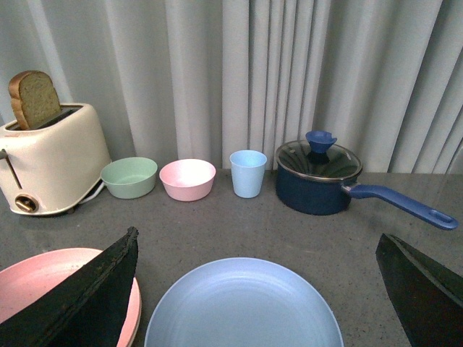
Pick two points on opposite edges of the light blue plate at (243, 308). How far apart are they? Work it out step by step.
Real span ≈ 21.2 cm
Opposite edges: (158, 302), (325, 302)
Span in pixels = 325 - 158 = 167 px
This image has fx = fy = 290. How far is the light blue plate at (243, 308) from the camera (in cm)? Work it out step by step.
Depth = focal length * real span / span in pixels = 290 * 21.2 / 167 = 36.8 cm
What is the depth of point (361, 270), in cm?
44.1
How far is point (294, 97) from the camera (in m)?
0.608
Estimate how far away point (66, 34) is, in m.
0.571
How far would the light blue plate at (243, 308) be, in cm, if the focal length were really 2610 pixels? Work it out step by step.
Depth = focal length * real span / span in pixels = 2610 * 21.2 / 167 = 331.3 cm
